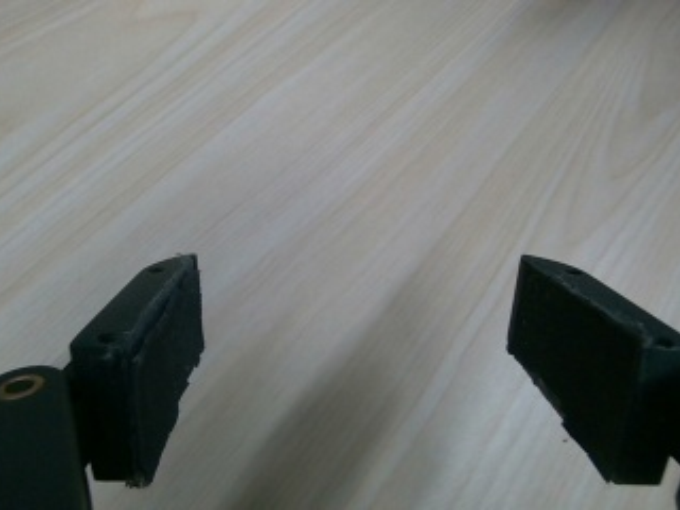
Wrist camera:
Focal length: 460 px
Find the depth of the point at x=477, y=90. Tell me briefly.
Roughly 0.190 m from the viewpoint.

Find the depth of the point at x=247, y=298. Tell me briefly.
Roughly 0.138 m from the viewpoint.

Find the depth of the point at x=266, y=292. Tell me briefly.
Roughly 0.140 m from the viewpoint.

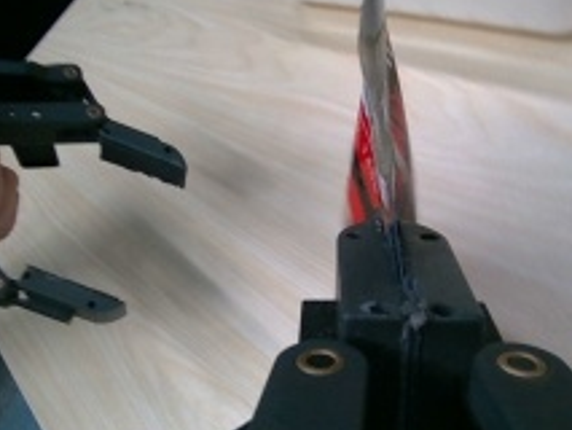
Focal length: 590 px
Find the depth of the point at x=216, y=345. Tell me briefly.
Roughly 0.275 m from the viewpoint.

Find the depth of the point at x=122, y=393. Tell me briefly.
Roughly 0.296 m from the viewpoint.

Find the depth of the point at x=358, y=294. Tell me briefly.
Roughly 0.082 m from the viewpoint.

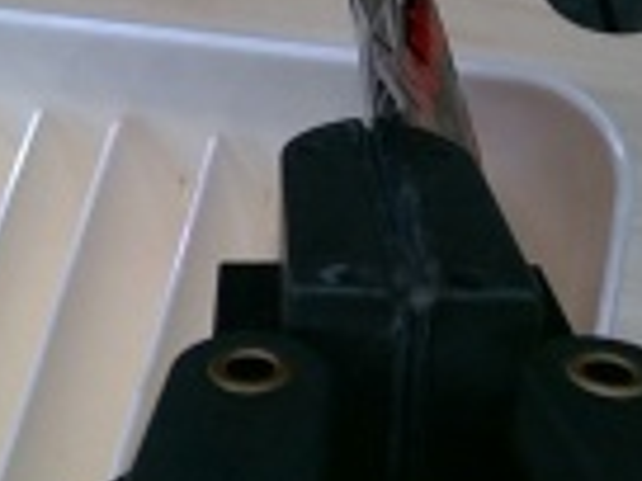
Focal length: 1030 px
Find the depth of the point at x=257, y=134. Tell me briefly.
Roughly 0.247 m from the viewpoint.

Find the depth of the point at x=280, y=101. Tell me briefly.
Roughly 0.233 m from the viewpoint.

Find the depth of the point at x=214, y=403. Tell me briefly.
Roughly 0.069 m from the viewpoint.

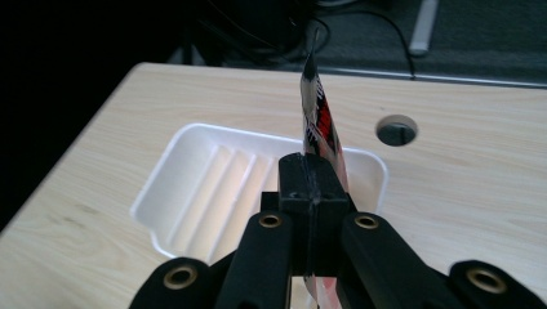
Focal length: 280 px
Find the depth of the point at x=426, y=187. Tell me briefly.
Roughly 0.305 m from the viewpoint.

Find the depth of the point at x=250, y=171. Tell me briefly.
Roughly 0.310 m from the viewpoint.

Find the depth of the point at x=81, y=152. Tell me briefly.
Roughly 0.515 m from the viewpoint.

